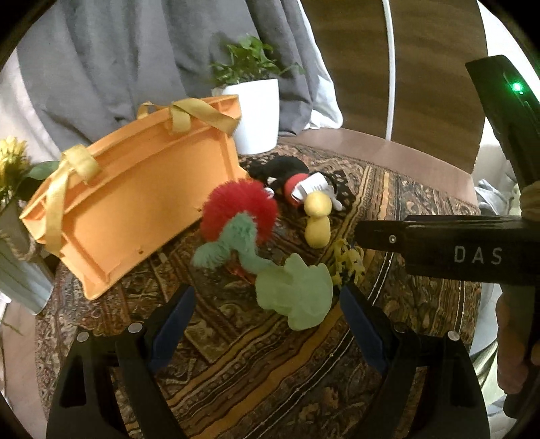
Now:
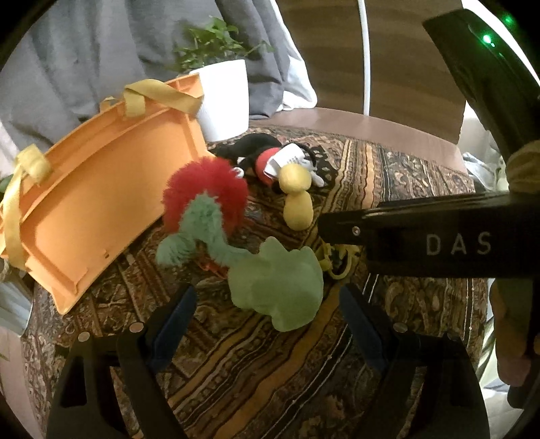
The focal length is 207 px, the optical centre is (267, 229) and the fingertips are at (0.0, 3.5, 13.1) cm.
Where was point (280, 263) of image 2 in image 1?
[300, 275]
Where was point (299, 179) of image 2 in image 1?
[322, 207]
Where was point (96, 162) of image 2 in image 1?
[140, 168]
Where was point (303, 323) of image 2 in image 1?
[314, 325]
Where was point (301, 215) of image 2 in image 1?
[320, 236]
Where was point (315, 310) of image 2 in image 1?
[324, 316]
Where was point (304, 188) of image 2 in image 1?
[325, 214]
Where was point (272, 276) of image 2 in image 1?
[292, 285]
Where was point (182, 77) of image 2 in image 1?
[223, 99]
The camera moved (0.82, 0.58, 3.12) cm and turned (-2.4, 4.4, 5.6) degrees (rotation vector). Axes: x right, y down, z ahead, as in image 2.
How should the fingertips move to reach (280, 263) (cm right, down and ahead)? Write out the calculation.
Match in image 1: (300, 275)
Lens distortion: small
With the camera's turn undone = (300, 275) rotated by (2.4, -4.4, -5.6) degrees = (288, 263)
Disparity in x = 288 - 280 = 8 px, too small to triangulate
Estimated depth ≈ 11.8 cm
Right of the camera = (x - centre x) * depth / focal length = (280 - 267) * 11.8 / 207 = 0.7 cm
Down from the camera = (y - centre y) * depth / focal length = (263 - 229) * 11.8 / 207 = 1.9 cm
From the fingertips = (right, down, depth) - fingertips = (0.7, 1.9, 11.8) - (0.0, 3.5, 13.1) = (0.7, -1.6, -1.3) cm
Between the fingers? no
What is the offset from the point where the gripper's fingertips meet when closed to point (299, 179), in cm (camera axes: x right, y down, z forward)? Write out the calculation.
Match in image 1: (322, 207)
Lens distortion: small
With the camera's turn undone = (322, 207) rotated by (2.4, -4.4, -5.6) degrees = (303, 194)
Disparity in y = 194 - 179 = 15 px
Pixels from centre = 194 - 229 = -35 px
Depth = (focal length * move down - pixels from centre * move ahead) / disparity = (207 * 0.58 - (-35) * 3.12) / 15 = (120.06 - (-109.2)) / 15 = 229.26 / 15 = 15.3 cm
Right of the camera = (x - centre x) * depth / focal length = (299 - 267) * 15.3 / 207 = 2.4 cm
Down from the camera = (y - centre y) * depth / focal length = (179 - 229) * 15.3 / 207 = -3.7 cm
From the fingertips = (right, down, depth) - fingertips = (2.4, -3.7, 15.3) - (0.0, 3.5, 13.1) = (2.4, -7.2, 2.2) cm
Between the fingers? no
